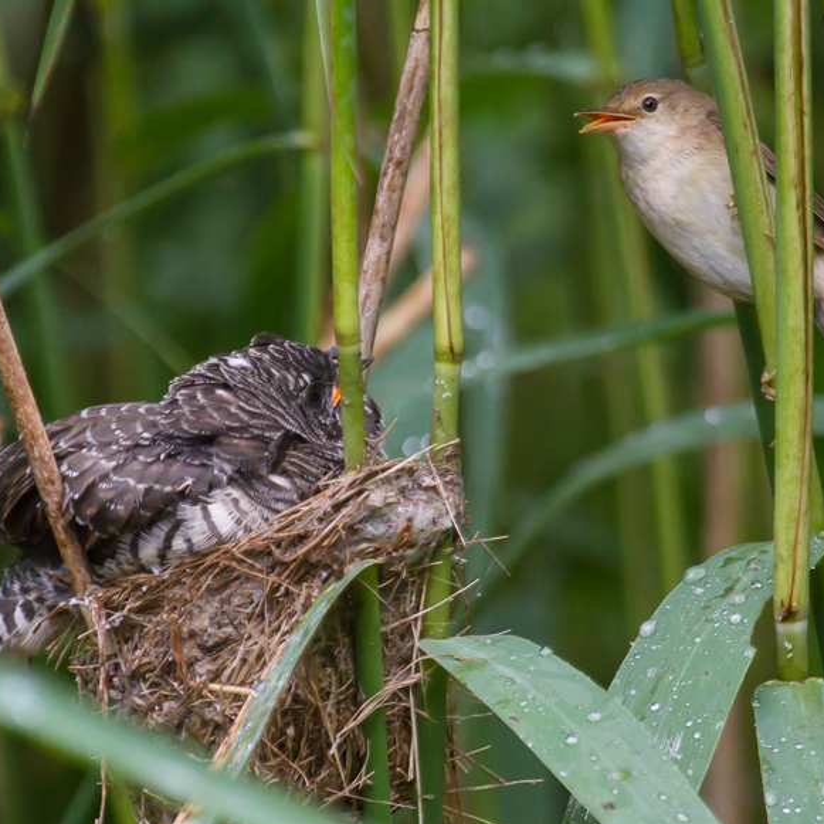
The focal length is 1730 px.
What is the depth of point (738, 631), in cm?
38.6
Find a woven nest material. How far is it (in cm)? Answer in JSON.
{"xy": [255, 613], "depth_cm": 51.4}
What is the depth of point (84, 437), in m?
0.58
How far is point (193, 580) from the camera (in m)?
0.54
